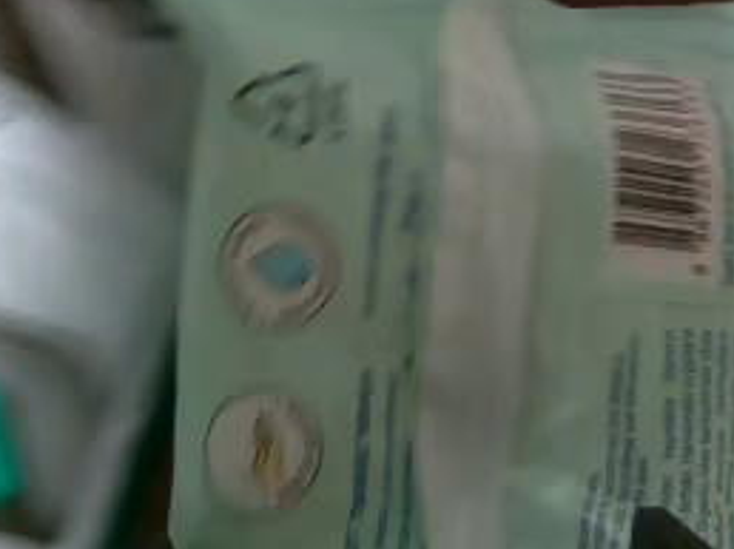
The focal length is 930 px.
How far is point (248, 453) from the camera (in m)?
0.089
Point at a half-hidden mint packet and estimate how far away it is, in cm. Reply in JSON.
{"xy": [479, 237], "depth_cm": 9.5}
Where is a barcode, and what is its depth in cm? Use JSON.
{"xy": [661, 115], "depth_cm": 10.6}
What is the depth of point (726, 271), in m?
0.109
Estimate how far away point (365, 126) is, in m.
0.094
